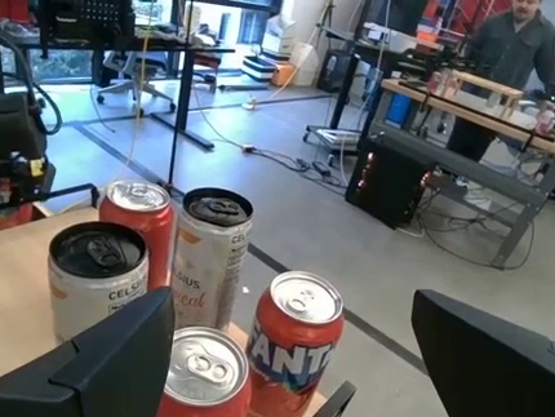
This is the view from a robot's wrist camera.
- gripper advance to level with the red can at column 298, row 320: 14.7 centimeters
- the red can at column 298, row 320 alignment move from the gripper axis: right 1.2 centimeters and down 10.0 centimeters
